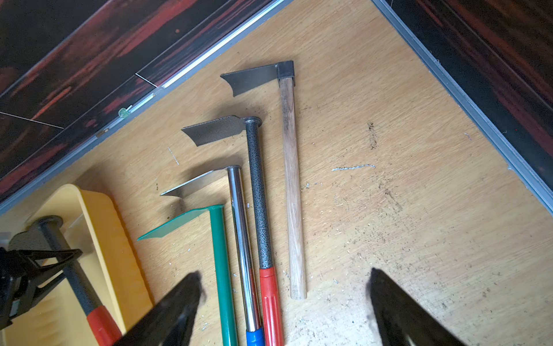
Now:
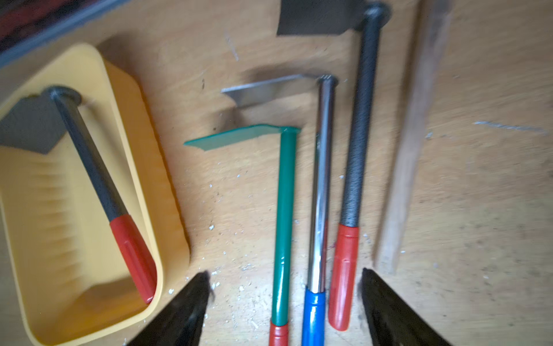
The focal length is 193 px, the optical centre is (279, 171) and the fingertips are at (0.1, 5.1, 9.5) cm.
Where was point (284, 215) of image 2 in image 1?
[221, 273]
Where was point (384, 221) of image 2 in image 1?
[290, 257]
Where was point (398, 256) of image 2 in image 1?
[306, 282]
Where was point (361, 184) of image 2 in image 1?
[267, 234]
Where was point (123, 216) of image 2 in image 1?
[97, 308]
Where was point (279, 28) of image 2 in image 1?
[195, 142]
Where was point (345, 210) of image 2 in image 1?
[260, 256]
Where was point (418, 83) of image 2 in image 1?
[285, 155]
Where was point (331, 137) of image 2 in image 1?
[244, 204]
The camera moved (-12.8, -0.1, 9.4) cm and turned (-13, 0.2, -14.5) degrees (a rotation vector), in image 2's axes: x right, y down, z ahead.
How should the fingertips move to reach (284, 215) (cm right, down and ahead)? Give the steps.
Match in image 1: (221, 273)
Lens distortion: small
Without the rotation = (221, 273) rotated by (13, -0.2, 14.5) degrees = (208, 207)
Shift in x = 208 − 284 = -76 px
Pixels from centre = 208 − 279 = -71 px
Depth = (focal length × move right − pixels from centre × move ahead) / shift = (193 × (-12.8) − (-71) × 9.4) / (-76) = (-2470.4 − (-667.4)) / (-76) = -1803 / (-76) = 23.7 cm
Right of the camera ≈ 0.6 cm
Down from the camera ≈ 5.0 cm
From the fingertips = (right, down, depth) − fingertips = (0.6, 5.0, 23.7) − (0.1, 5.1, 9.5) = (0.5, -0.1, 14.2) cm
Between the fingers? no
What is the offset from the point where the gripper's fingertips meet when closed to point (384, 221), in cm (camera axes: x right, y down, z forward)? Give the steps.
Match in image 1: (290, 257)
Lens distortion: small
Without the rotation = (290, 257) rotated by (13, -0.2, 14.5) degrees = (274, 209)
Shift in x = 274 − 384 = -110 px
Pixels from centre = 274 − 279 = -5 px
Depth = (focal length × move right − pixels from centre × move ahead) / shift = (193 × (-12.8) − (-5) × 9.4) / (-110) = (-2470.4 − (-47)) / (-110) = -2423.4 / (-110) = 22.0 cm
Right of the camera ≈ 11.9 cm
Down from the camera ≈ 5.3 cm
From the fingertips = (right, down, depth) − fingertips = (11.9, 5.3, 22.0) − (0.1, 5.1, 9.5) = (11.8, 0.2, 12.5) cm
Between the fingers? no
